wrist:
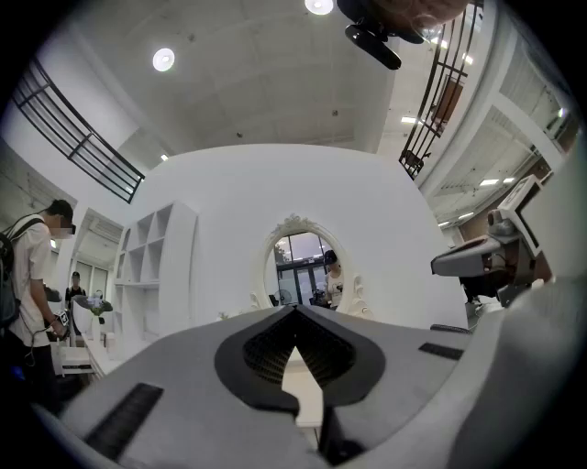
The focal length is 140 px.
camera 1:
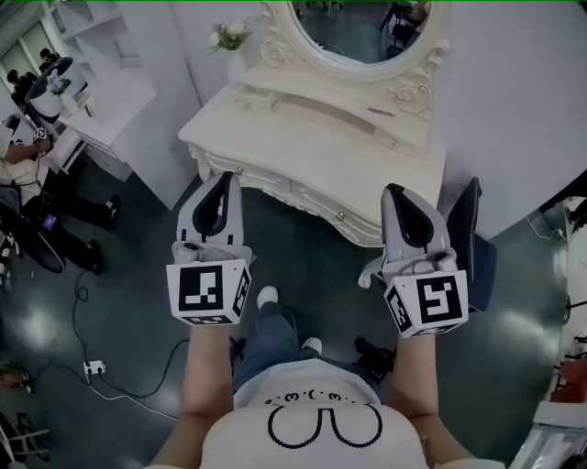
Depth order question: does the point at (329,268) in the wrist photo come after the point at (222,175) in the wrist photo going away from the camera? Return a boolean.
false
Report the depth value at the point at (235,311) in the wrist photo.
That's 29.7 inches.
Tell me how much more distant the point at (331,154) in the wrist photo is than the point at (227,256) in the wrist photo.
9.7 inches farther.
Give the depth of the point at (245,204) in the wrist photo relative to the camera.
Depth: 41.8 inches.
